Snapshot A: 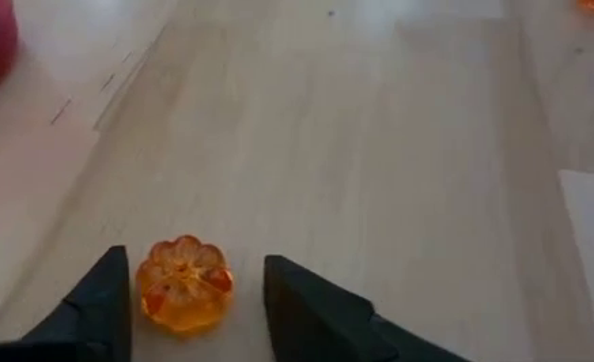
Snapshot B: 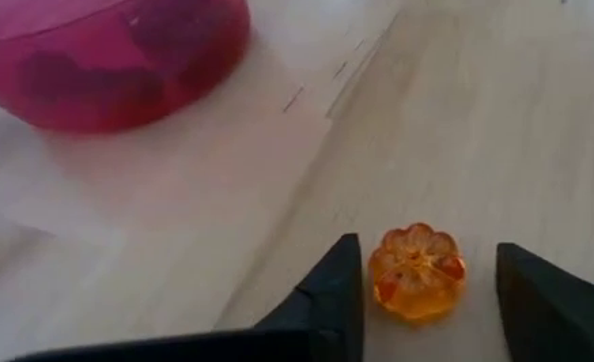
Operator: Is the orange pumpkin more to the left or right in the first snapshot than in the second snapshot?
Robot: left
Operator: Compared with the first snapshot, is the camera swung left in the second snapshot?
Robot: yes
